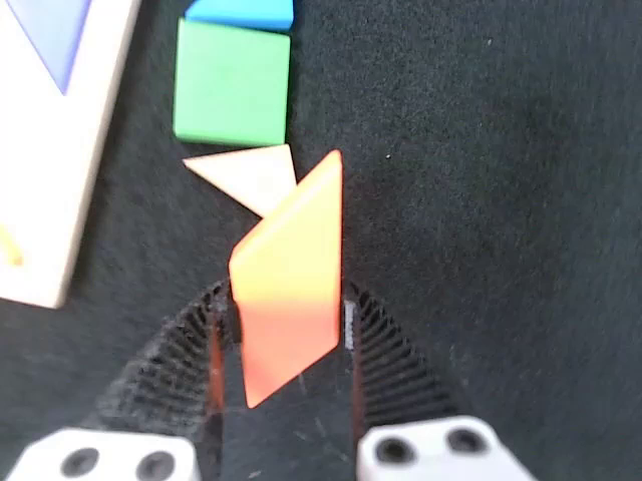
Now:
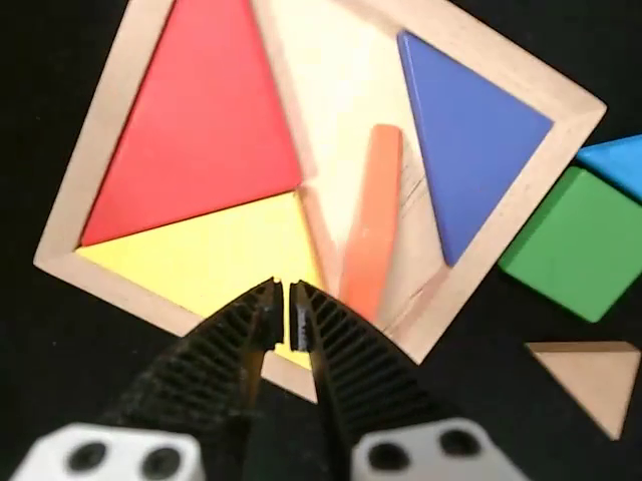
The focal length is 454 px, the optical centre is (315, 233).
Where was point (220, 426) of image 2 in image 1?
on the gripper
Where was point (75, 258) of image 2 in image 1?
out of view
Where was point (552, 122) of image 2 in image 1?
out of view
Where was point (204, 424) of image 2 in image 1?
on the gripper
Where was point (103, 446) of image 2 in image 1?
on the gripper
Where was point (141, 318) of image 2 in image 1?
out of view
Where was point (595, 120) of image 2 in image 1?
out of view
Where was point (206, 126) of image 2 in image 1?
out of view
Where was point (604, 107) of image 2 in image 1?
out of view
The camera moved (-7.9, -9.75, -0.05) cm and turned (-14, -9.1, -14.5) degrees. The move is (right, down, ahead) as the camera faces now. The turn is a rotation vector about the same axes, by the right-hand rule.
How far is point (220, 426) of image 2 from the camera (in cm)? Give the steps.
In image 1: it moves with the camera, so can't triangulate
Depth: about 8.1 cm
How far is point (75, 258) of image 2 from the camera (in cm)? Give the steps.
In image 1: out of view, so can't triangulate
Depth: about 14.4 cm
